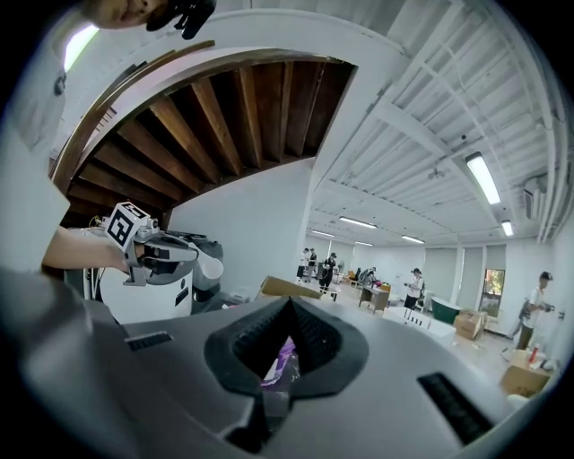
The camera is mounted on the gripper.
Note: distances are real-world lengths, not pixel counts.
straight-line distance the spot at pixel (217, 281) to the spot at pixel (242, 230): 0.6 meters
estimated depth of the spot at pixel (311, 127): 1.3 meters
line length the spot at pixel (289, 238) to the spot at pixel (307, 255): 4.0 meters
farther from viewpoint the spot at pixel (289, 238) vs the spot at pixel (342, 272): the spot at pixel (342, 272)
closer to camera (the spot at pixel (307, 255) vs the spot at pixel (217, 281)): the spot at pixel (217, 281)
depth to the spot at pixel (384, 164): 1.6 meters
